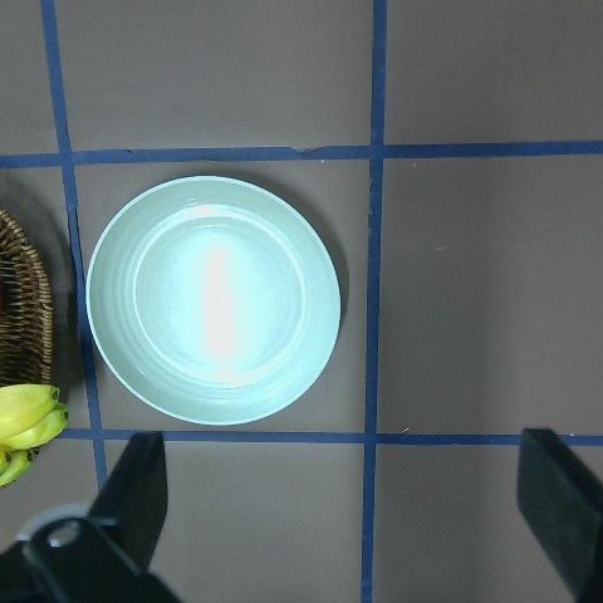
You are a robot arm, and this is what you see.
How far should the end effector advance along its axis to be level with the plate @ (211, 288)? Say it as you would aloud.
Thirty-one centimetres
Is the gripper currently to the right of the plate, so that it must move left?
Yes
